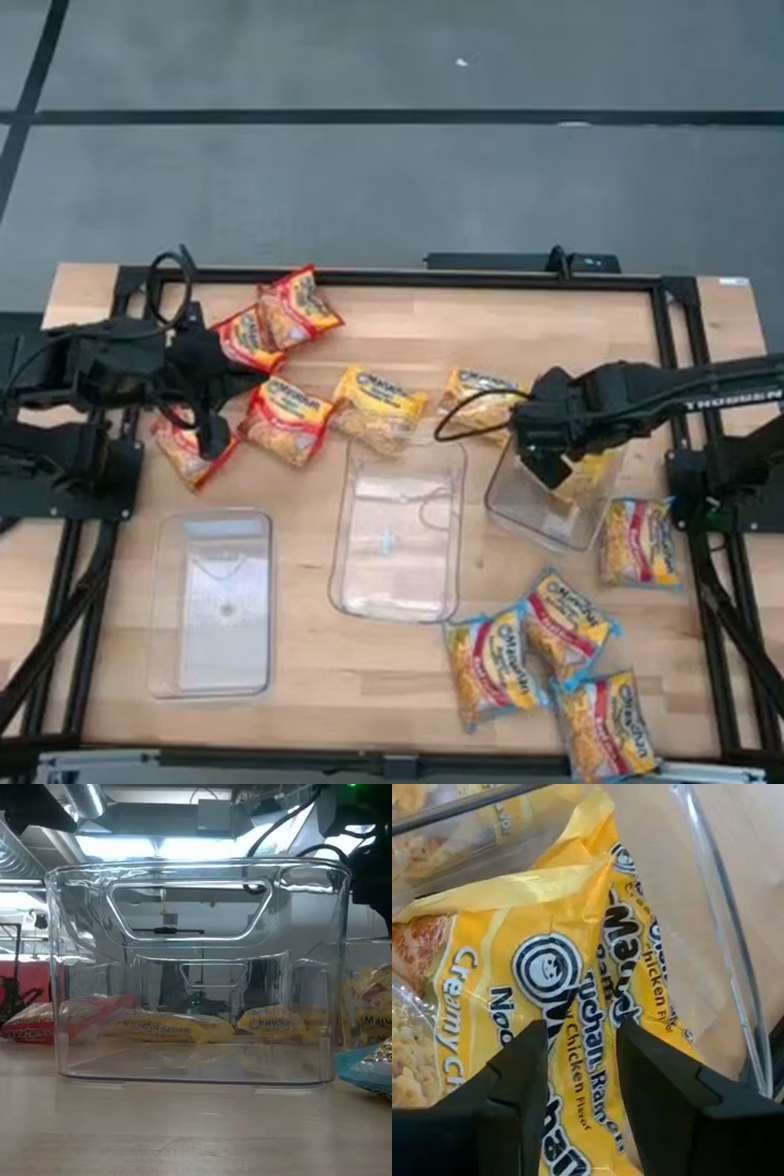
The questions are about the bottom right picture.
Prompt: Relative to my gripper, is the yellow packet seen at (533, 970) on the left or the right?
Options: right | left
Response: left

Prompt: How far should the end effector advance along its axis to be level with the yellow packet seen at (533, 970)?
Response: 1.2 centimetres

